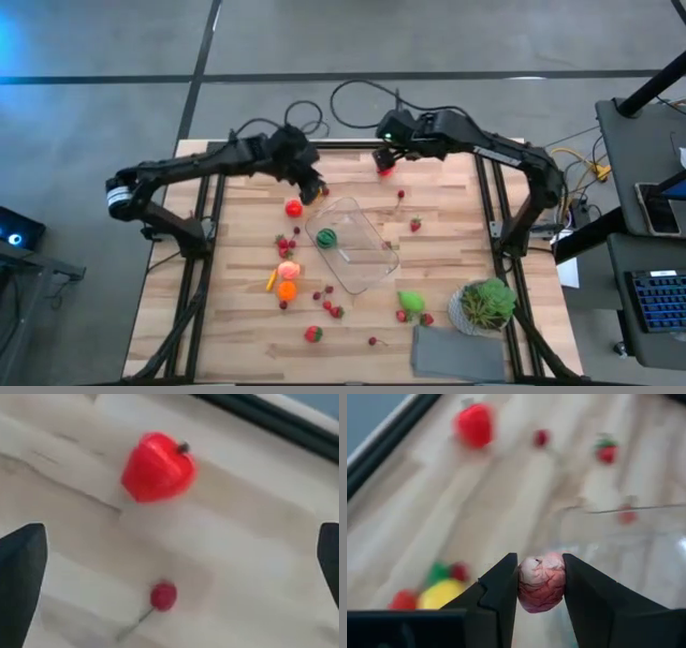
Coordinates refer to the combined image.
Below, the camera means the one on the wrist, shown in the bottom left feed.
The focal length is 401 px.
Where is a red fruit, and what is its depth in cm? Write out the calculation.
Position in the image: (158, 468)
Edge pixels: (144, 502), (175, 440)
Span in the image = sqrt((175 - 144)**2 + (502 - 440)**2) = 69 px
Actual span ~ 5.8 cm
Distance from the camera = focal length * actual span / span in the image = 401 * 5.8 / 69 = 33.7 cm
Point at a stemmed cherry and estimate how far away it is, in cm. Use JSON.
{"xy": [160, 596], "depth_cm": 32.7}
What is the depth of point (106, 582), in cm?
34.1
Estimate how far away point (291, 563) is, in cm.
35.8
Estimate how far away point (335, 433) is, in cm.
37.4
